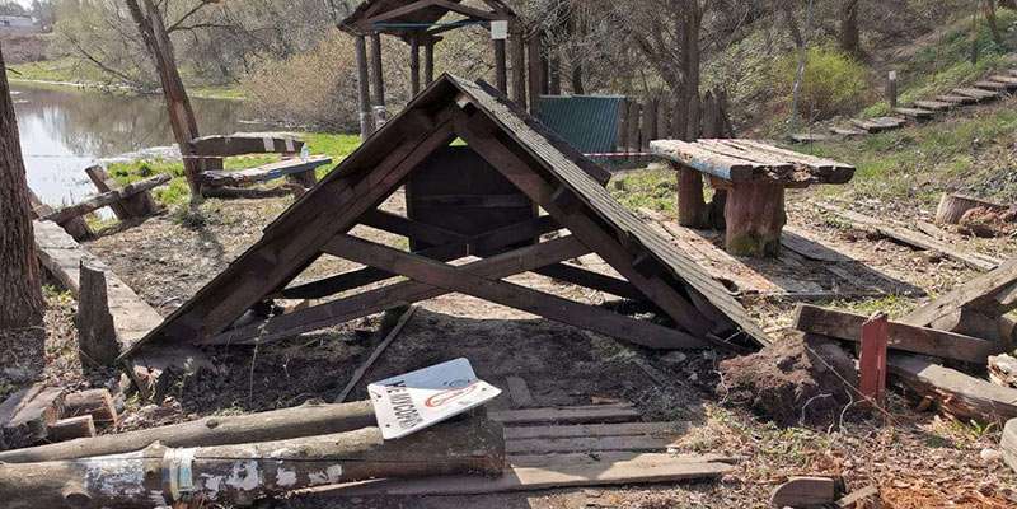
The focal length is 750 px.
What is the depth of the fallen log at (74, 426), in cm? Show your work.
Edges: (47, 432), (94, 425)
Actual size ~ 25.2 cm
Apparent size = sqrt((94 - 47)**2 + (432 - 425)**2) = 48 px
Distance from the camera = focal length * actual size / apparent size = 750 * 25.2 / 48 = 393.8 cm
